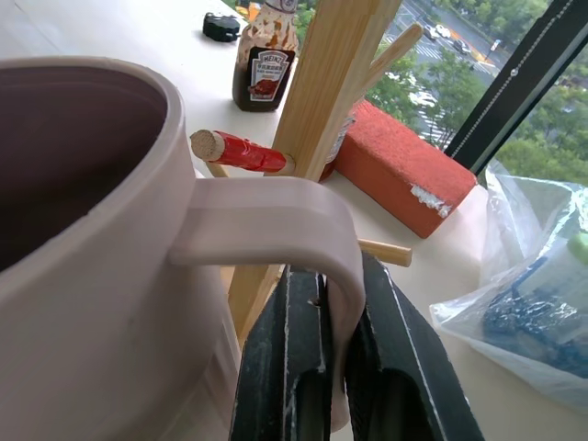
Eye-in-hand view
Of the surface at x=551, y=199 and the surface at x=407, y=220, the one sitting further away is the surface at x=407, y=220.
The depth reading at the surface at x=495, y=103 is 28.4 inches.
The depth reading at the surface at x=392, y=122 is 19.3 inches.
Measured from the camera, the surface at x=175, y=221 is 2.6 inches away.
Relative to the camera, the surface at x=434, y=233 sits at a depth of 17.2 inches.
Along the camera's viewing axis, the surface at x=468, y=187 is 17.2 inches out.
